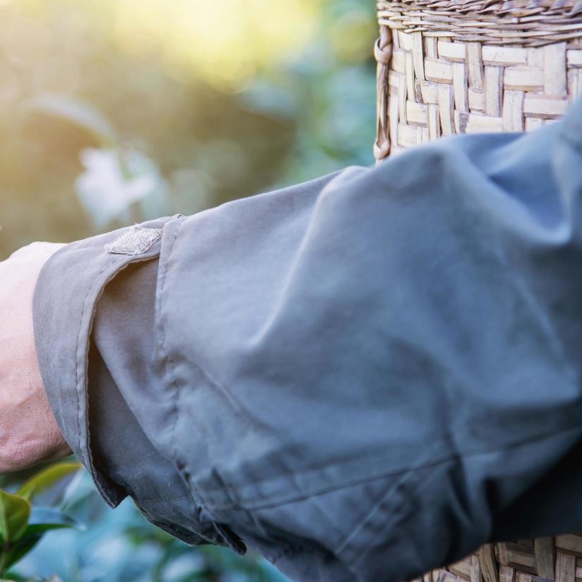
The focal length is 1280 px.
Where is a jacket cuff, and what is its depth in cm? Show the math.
Pixel: (74, 330)
Edge pixels: (95, 237), (101, 495)
Size in the image = √((101 - 95)² + (495 - 237)²) = 258 px
Physical size ≈ 11.5 cm
Depth = focal length × physical size / size in the image = 1280 × 11.5 / 258 = 57.1 cm
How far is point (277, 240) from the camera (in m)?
0.545
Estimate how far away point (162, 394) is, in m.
0.539
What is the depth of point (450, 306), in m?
0.494
